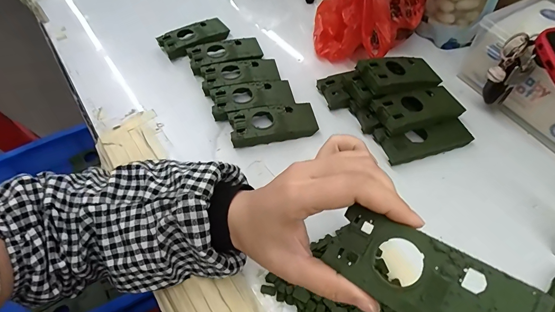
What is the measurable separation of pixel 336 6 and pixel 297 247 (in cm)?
35.0

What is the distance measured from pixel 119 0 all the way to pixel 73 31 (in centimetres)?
22.4

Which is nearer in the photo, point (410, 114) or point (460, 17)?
point (410, 114)

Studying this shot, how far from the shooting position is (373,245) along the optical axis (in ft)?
0.607

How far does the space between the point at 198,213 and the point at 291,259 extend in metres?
0.075

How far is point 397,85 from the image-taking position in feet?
1.161

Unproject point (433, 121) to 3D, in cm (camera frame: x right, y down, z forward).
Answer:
(18.0, -4.0, 35.9)

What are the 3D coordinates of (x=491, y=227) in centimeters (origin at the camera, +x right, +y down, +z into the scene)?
(22.1, 7.4, 32.2)

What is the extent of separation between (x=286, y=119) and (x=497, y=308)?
0.277 m

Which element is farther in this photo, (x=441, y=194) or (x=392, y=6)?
(x=392, y=6)

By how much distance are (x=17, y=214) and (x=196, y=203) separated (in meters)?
0.158

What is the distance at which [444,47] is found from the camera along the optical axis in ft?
1.503

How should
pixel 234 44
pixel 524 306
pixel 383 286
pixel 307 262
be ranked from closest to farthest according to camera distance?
pixel 524 306 → pixel 383 286 → pixel 307 262 → pixel 234 44

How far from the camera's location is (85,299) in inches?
19.43

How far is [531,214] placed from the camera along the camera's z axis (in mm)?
319

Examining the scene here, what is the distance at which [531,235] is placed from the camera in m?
0.309

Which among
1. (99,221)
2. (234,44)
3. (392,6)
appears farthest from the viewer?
(234,44)

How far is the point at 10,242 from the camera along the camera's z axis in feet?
0.815

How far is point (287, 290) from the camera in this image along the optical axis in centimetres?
28.2

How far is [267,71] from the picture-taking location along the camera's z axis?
1.401ft

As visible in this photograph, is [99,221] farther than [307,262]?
Yes

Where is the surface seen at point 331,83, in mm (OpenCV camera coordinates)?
(70, -94, 405)

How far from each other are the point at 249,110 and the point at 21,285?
274mm
